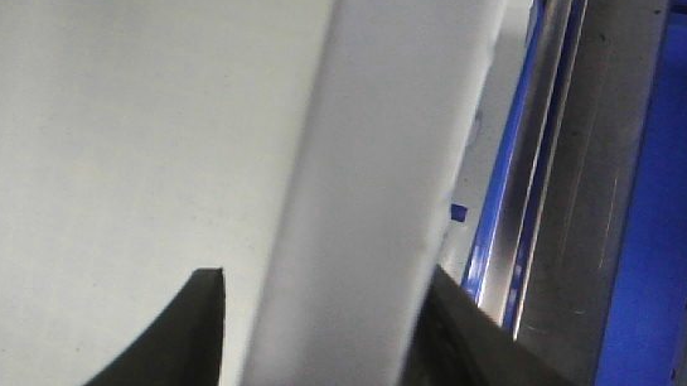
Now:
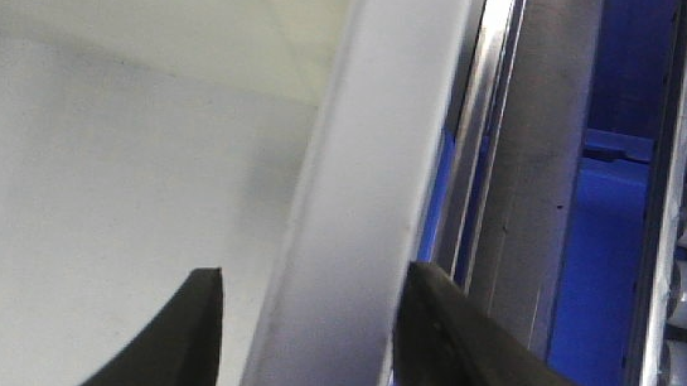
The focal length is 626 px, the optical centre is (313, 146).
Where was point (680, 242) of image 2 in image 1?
out of view
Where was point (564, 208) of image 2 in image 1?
[658, 18]
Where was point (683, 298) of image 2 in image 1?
out of view
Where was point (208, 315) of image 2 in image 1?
on the gripper
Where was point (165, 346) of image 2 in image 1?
on the gripper
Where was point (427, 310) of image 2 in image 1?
on the gripper
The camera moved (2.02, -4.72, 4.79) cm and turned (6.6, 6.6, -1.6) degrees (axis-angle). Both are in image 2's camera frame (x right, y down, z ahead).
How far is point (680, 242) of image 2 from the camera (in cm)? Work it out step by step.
In image 1: out of view, so can't triangulate
Estimated depth: about 29.7 cm
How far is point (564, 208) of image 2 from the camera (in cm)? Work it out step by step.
In image 1: (658, 18)
Lens distortion: small
Corrected for the turn = (658, 18) rotated by (-6.6, -6.6, 1.6) degrees = (567, 105)
Disparity in y = 105 - 208 = -103 px
Pixels from centre = 105 - 146 = -41 px
Depth = (focal length * move down - pixels from centre * move ahead) / disparity = (626 * (-4.72) - (-41) * 4.79) / (-103) = (-2954.72 - (-196.39)) / (-103) = -2758.33 / (-103) = 26.8 cm
